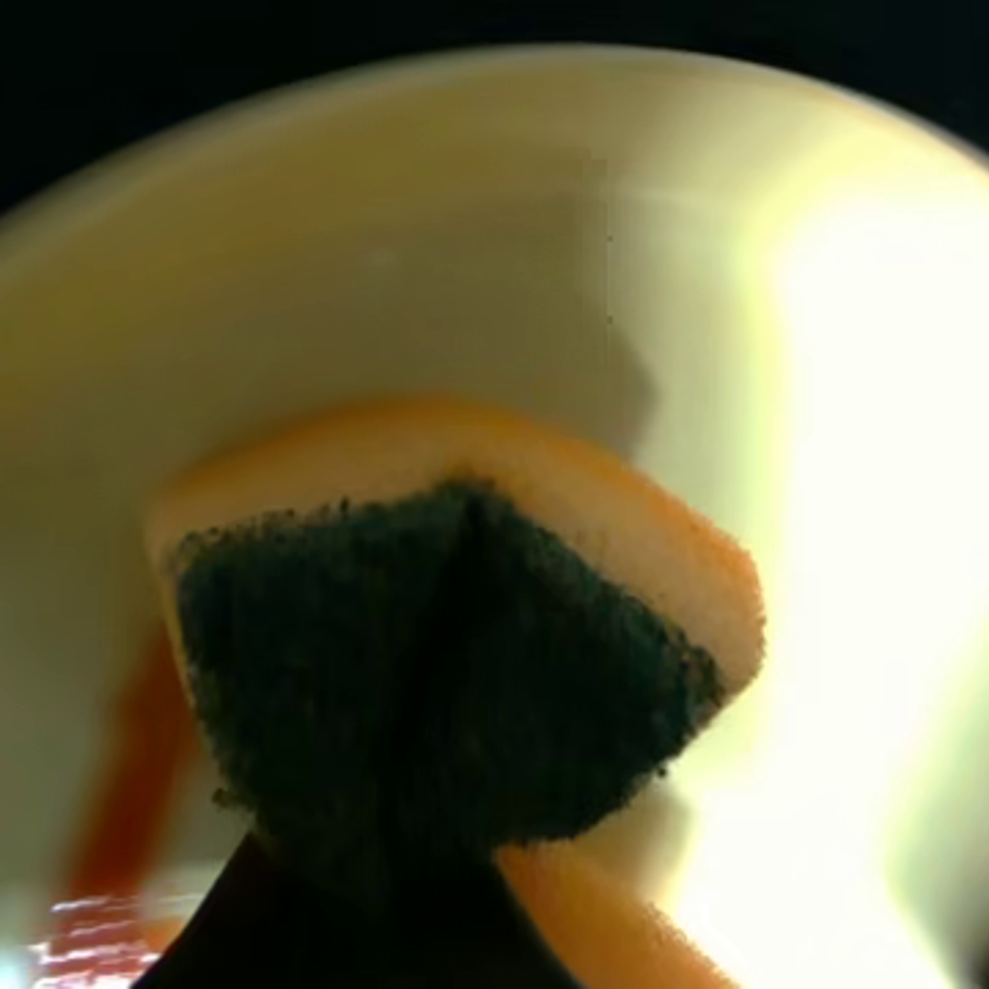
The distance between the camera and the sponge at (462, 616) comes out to 7.3 cm.
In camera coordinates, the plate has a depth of 9.4 cm.
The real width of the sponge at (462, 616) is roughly 4.3 cm.
